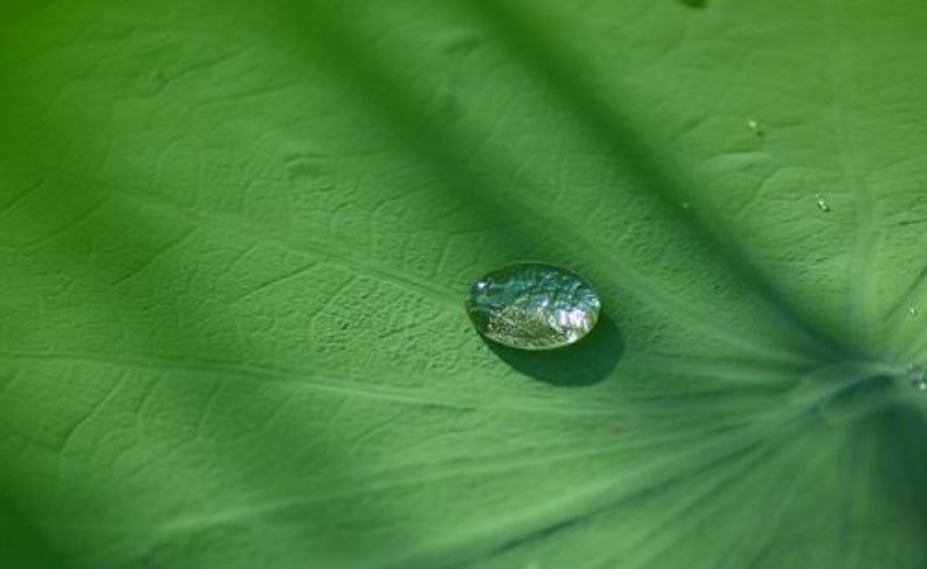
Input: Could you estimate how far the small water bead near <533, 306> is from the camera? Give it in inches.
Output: 8.6
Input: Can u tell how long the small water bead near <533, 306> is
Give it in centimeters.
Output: 1.5
